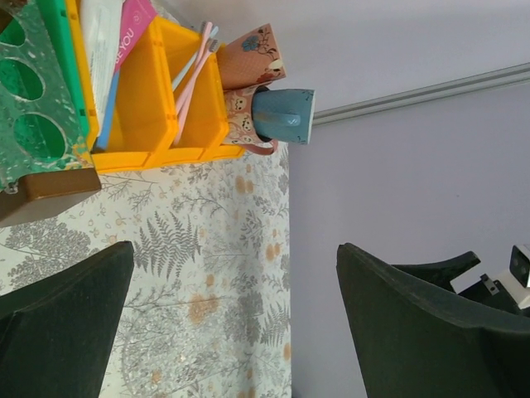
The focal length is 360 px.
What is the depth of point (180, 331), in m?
0.525
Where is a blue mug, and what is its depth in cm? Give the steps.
Pixel: (281, 107)
Opposite edges: (252, 116), (312, 116)
Size in the image = 312 - 252 = 60 px
Physical size ~ 8.8 cm
Depth = focal length * physical size / size in the image = 360 * 8.8 / 60 = 52.8 cm
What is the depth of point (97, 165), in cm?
38.1
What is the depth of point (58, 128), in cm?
28.3
